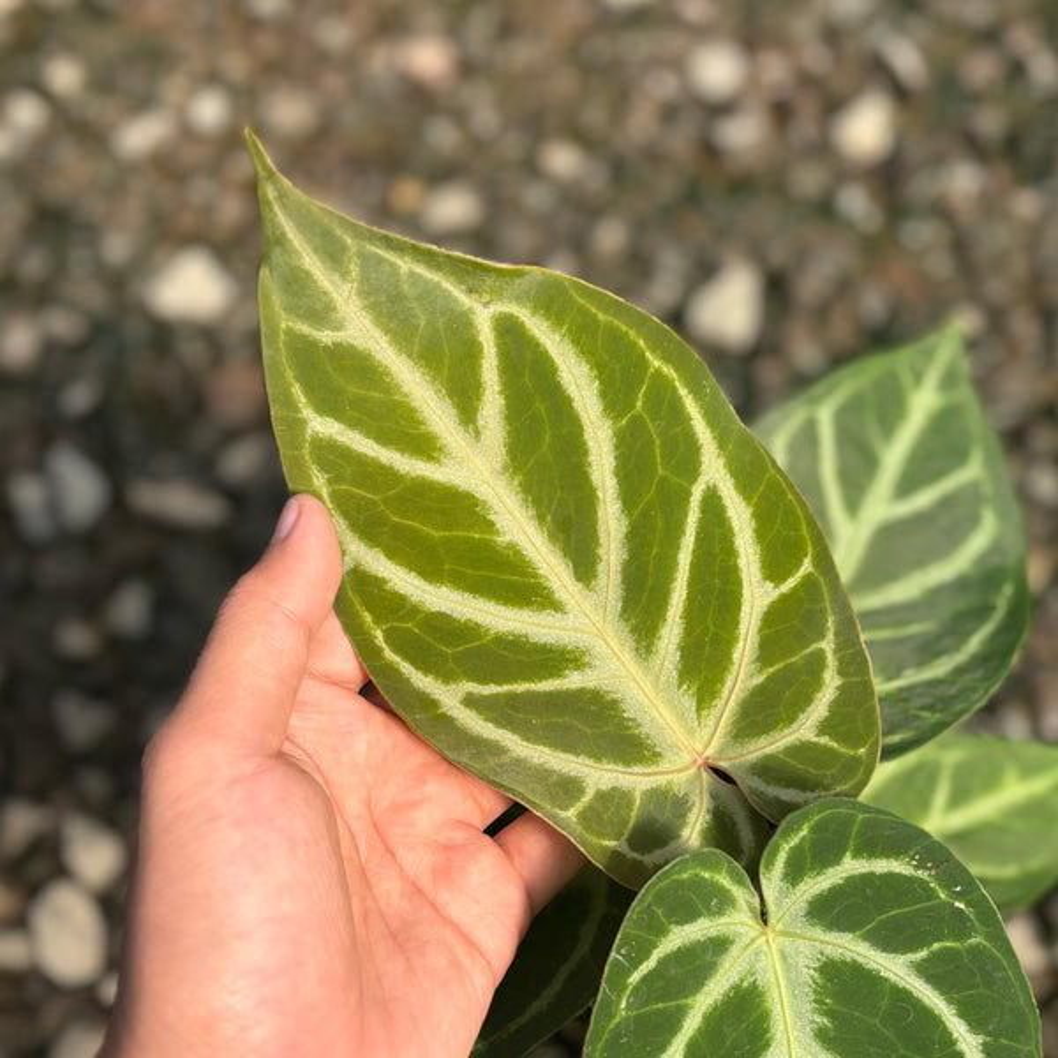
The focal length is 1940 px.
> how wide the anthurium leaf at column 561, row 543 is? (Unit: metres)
0.108 metres
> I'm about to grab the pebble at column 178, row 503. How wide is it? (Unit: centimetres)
1.9 centimetres
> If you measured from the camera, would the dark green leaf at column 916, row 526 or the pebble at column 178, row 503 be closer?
the dark green leaf
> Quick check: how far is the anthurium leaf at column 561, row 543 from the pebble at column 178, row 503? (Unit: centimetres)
28.4 centimetres
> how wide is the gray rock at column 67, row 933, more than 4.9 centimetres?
no
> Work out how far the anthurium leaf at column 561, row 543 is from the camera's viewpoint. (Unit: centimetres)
47.1 centimetres
